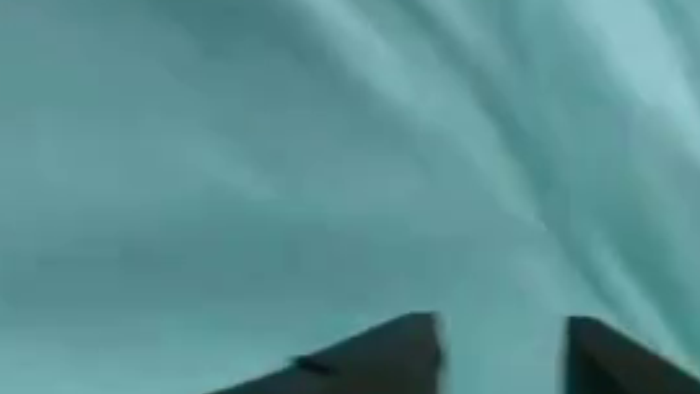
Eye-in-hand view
Q: is the cloth at (99, 42) nearer to camera compared to the point at (296, 133)
A: yes
Q: Is the point at (626, 387) farther from the camera than the point at (40, 112), or is it the other way around?
A: the point at (40, 112)
Q: What's the z-distance of the point at (429, 244) from the camera?
A: 23.0 cm
Q: Check whether the distance from the camera to the point at (488, 340) is below 20 cm.
A: no
Q: how far away is the point at (667, 68) from the camera in this shot
A: 31.2 cm
Q: Range to the point at (626, 392)?
A: 7.8 cm
